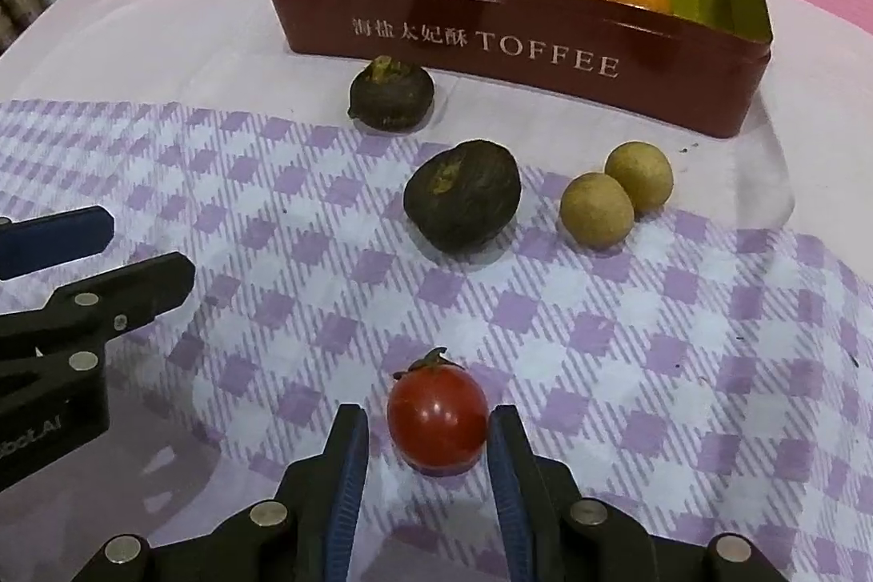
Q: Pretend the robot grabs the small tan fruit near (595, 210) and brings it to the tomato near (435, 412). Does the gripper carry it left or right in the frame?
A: Left
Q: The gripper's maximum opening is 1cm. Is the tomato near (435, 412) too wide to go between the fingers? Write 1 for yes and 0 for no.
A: 1
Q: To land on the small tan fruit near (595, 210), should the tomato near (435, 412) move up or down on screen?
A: Up
